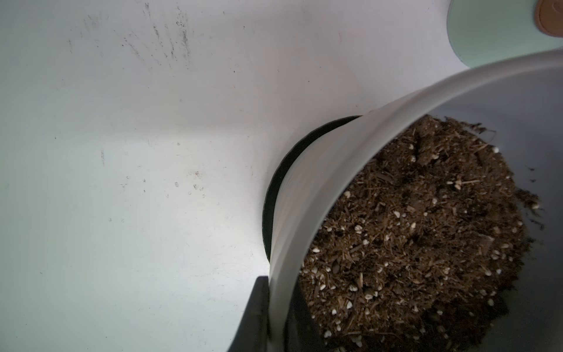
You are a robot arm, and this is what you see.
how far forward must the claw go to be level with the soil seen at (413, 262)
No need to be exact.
0.04 metres.
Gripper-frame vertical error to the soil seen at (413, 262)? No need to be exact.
0.03 metres down.
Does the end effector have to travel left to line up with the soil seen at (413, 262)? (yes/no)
No.
